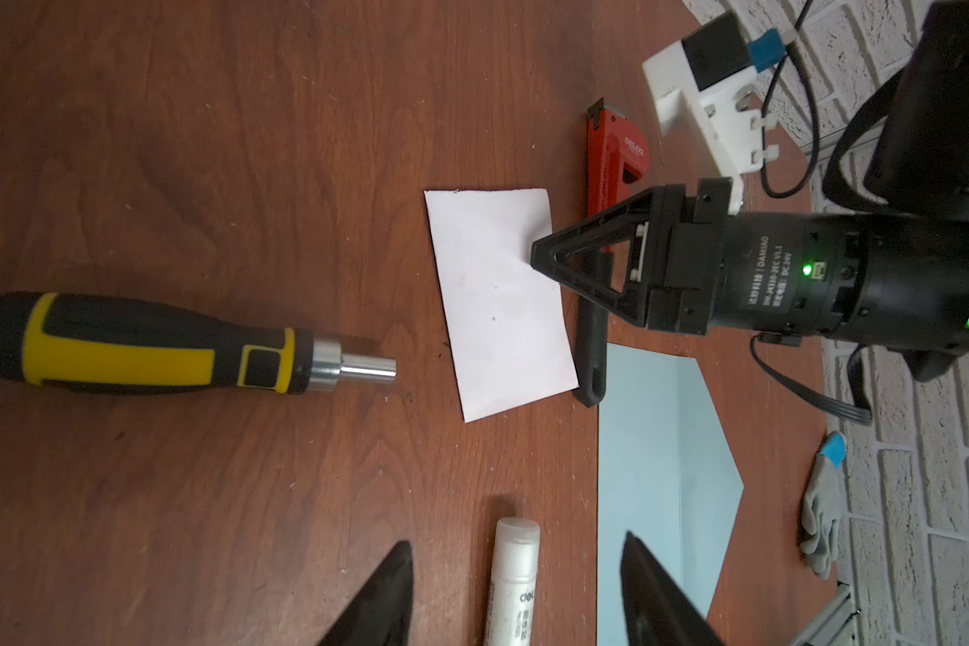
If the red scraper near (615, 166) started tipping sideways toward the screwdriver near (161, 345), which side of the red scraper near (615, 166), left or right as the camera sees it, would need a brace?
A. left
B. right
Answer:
A
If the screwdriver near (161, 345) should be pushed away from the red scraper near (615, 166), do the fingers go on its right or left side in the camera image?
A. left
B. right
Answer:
B
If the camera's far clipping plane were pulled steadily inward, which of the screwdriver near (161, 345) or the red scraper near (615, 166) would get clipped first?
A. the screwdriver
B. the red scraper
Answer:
B
